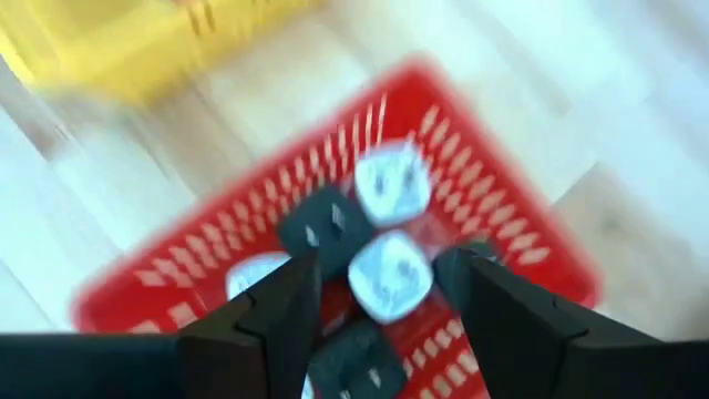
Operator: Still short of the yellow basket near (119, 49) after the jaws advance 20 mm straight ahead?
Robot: Yep
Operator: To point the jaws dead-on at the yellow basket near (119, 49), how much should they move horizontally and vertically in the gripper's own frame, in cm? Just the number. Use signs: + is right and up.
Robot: (-9.8, 6.2)
